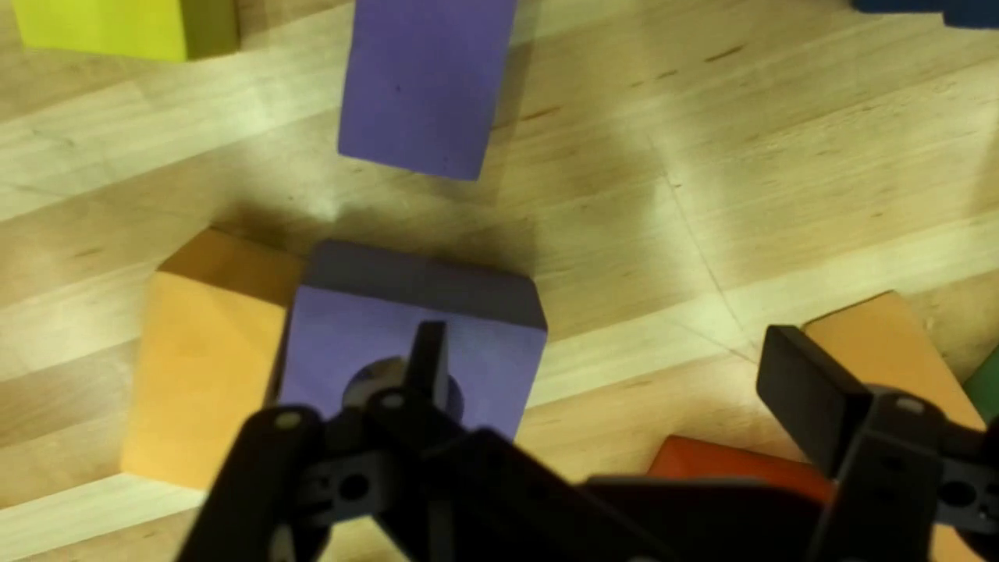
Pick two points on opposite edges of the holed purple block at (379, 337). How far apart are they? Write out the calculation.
Physical size ≈ 7.7 cm
Edges: (287, 320), (538, 366)
Apparent size = √((538 − 287)² + (366 − 320)²) = 255 px
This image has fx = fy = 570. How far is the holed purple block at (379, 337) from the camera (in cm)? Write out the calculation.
Depth = focal length × physical size / apparent size = 570 × 7.7 / 255 = 17.2 cm
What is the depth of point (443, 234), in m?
0.198
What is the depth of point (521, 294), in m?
0.193
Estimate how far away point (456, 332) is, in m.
0.174
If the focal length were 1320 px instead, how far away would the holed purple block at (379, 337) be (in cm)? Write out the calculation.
Depth = focal length × physical size / apparent size = 1320 × 7.7 / 255 = 39.9 cm
